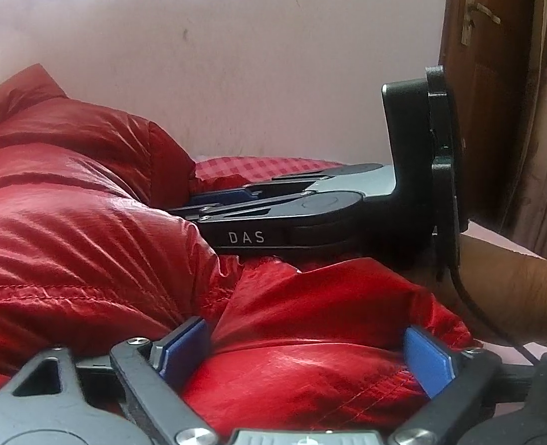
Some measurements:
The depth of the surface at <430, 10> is 72 centimeters.
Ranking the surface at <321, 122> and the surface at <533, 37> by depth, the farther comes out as the surface at <533, 37>.
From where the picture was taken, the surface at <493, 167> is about 106 centimeters away.
